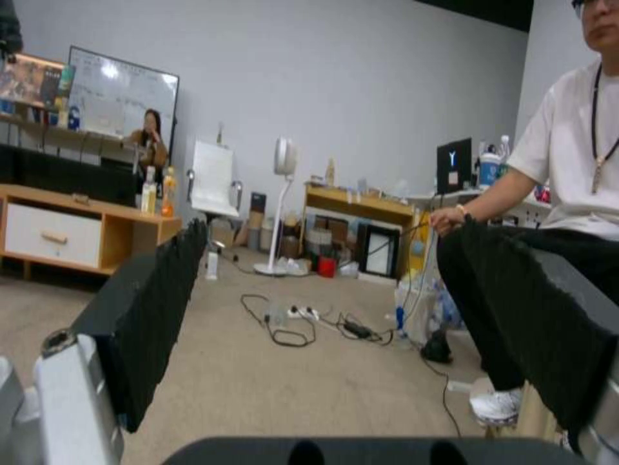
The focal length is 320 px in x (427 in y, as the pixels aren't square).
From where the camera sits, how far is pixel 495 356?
0.944 meters

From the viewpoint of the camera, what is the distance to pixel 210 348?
4.756 feet

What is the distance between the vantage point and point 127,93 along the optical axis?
4307 millimetres

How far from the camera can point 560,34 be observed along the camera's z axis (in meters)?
3.283

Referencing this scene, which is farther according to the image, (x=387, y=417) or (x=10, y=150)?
(x=10, y=150)

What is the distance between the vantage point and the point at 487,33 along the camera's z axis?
4844 millimetres

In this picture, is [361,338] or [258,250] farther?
[258,250]

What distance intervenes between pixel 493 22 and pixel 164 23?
492.2 cm

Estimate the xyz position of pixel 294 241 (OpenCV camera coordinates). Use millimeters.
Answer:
(-194, 77, 3695)

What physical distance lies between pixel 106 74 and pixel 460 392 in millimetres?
4973

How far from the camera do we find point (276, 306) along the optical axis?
6.557ft

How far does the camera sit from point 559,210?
3.240 feet

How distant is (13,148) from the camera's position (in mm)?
1760

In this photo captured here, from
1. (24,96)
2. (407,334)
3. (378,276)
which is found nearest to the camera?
(407,334)

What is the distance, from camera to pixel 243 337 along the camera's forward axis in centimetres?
162.0

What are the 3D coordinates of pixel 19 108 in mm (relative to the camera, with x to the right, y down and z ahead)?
(-2568, -811, 2741)

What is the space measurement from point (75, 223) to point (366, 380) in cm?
154.8

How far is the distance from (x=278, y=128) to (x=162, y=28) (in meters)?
1.935

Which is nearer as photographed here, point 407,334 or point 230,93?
point 407,334

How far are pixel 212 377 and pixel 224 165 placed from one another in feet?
8.404

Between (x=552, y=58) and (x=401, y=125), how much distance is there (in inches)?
73.40

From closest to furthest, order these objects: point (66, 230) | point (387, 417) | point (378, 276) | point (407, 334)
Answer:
point (387, 417) < point (66, 230) < point (407, 334) < point (378, 276)

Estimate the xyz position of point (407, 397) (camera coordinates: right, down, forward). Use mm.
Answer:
(421, 546, 1382)
